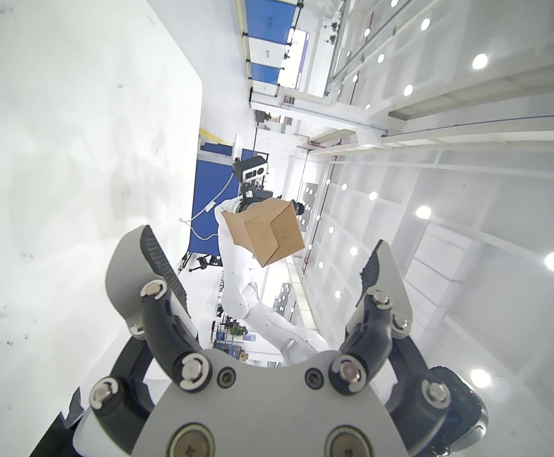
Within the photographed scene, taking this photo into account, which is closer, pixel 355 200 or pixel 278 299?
pixel 355 200

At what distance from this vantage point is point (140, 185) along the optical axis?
404 mm

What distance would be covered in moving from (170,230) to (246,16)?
5003 millimetres

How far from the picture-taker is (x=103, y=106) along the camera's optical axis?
0.881ft

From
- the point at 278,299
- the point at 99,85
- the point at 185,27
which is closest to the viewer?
the point at 99,85

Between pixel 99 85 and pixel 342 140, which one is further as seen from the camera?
pixel 342 140

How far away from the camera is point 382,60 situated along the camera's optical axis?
4847 mm

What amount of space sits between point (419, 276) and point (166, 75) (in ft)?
16.63

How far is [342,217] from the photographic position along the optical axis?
6.49m

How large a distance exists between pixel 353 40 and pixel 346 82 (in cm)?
104.9

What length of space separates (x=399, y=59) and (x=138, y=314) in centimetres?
644.9

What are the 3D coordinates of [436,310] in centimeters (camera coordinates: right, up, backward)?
(310.7, -142.8, -371.2)

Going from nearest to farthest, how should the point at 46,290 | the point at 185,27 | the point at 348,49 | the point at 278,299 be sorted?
the point at 46,290
the point at 185,27
the point at 348,49
the point at 278,299

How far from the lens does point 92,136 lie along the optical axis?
0.857 ft

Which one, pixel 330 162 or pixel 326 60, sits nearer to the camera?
pixel 326 60

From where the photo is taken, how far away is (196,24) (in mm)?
2022

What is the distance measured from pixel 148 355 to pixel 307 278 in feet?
26.19

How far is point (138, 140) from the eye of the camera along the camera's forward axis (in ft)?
1.21

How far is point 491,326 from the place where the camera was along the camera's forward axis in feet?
9.59

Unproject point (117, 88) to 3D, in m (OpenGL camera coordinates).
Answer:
(-0.225, 0.215, -0.288)

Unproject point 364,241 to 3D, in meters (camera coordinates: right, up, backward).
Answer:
(2.529, -0.206, -5.486)

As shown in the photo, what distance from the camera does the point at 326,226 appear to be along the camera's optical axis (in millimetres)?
7242

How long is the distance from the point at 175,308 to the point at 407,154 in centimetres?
565.3
